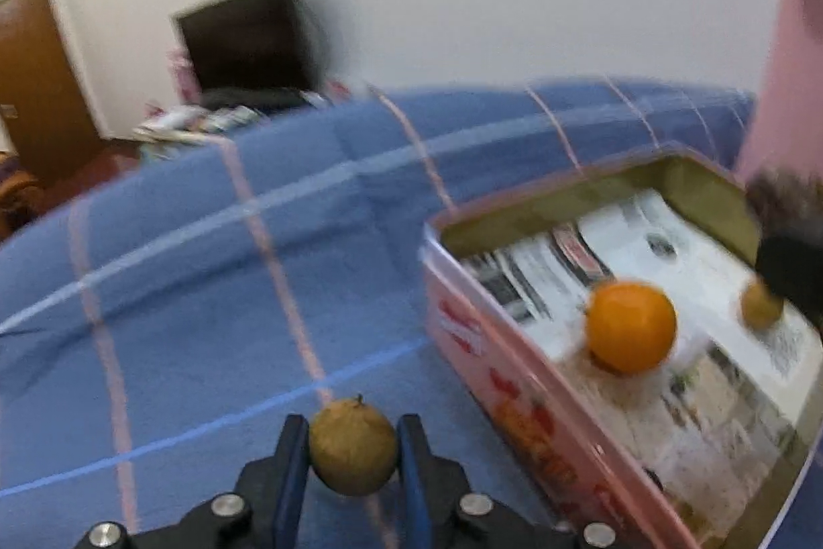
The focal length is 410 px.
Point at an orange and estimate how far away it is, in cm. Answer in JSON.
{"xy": [629, 317], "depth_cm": 12.5}
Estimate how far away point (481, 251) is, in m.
0.169
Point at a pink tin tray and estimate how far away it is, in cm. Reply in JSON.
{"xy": [591, 478], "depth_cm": 9.2}
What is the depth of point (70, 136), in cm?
296.0
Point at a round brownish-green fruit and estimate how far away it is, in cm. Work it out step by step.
Location: (353, 439)
Endpoints: (344, 399), (361, 495)
Size in the image = √((361 - 344)² + (495 - 399)²) = 97 px
Real size ≈ 2.7 cm
Distance from the camera = focal length · real size / size in the image = 410 · 2.7 / 97 = 11.4 cm
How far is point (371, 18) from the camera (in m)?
1.057
